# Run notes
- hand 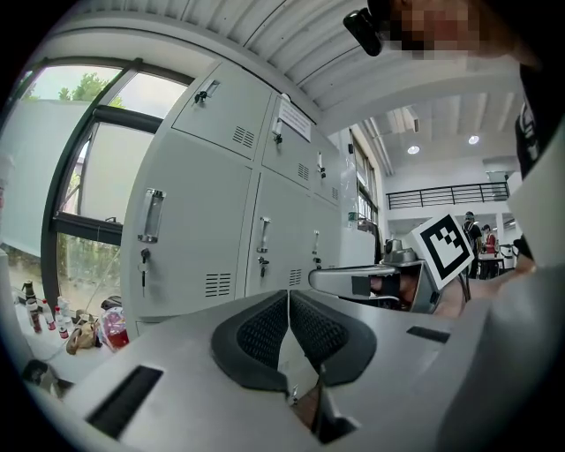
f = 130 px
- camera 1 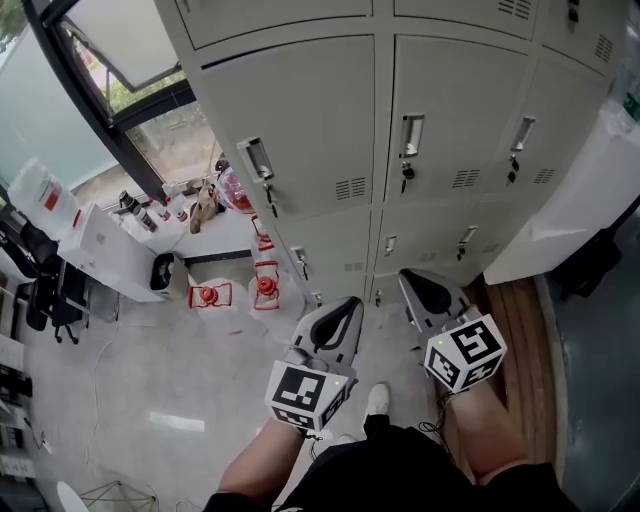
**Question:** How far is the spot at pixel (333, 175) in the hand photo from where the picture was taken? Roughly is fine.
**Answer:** 755 mm

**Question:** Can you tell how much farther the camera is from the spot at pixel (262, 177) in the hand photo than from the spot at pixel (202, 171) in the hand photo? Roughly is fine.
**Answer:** 133 mm

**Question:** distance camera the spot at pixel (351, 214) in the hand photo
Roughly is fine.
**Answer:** 859 mm

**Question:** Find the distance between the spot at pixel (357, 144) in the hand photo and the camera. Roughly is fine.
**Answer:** 4043 mm

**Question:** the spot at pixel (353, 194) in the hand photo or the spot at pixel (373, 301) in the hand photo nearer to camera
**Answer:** The spot at pixel (373, 301) in the hand photo

